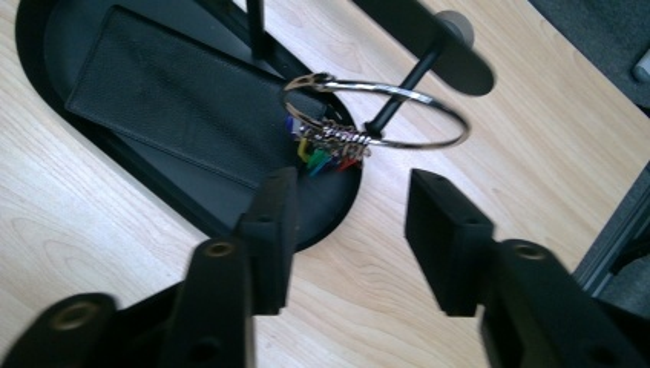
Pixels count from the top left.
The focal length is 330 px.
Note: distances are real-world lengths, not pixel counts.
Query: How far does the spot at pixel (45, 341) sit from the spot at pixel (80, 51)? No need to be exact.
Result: Close to 310 mm.
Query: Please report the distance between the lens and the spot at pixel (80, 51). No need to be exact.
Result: The camera is 277 mm from the spot at pixel (80, 51).
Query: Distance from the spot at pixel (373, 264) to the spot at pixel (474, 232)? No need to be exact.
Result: The distance is about 243 mm.
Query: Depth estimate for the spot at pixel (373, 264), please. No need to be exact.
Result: I'd say 308 mm.
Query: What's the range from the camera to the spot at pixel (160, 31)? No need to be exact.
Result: It's 264 mm away.
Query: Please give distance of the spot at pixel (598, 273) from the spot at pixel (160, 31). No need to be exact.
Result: About 1404 mm.
